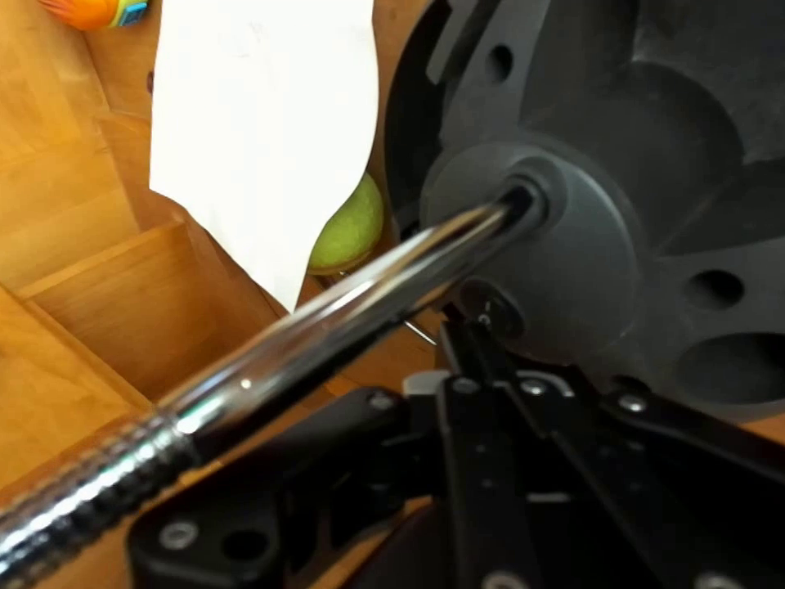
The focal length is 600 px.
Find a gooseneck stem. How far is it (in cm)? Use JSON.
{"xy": [332, 331], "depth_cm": 11.1}
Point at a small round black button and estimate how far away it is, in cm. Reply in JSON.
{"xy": [498, 309], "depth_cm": 17.4}
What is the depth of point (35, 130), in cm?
49.7
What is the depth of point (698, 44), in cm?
16.8
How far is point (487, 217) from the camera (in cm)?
13.7
